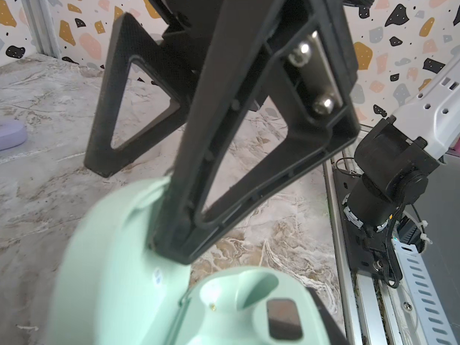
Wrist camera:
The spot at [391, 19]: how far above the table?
9.0 inches
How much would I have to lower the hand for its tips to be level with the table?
7.5 inches
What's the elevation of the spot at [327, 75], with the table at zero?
10.3 inches
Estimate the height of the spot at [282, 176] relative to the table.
9.0 inches
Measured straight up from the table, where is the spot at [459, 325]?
0.0 inches
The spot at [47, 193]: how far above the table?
0.0 inches
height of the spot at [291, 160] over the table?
9.2 inches
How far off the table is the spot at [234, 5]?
10.8 inches
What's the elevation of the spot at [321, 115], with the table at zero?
9.8 inches
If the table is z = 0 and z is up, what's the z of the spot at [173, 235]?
8.7 inches
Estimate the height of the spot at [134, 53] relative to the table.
9.2 inches
